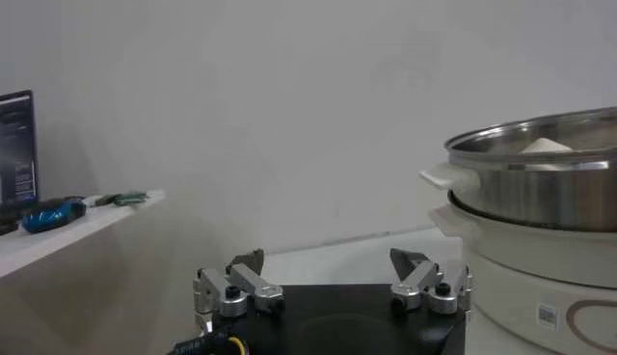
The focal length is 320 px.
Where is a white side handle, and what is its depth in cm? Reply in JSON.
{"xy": [448, 177], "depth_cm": 36.5}
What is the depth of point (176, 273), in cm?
78.2
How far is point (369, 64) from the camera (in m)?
0.652
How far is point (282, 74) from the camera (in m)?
0.669
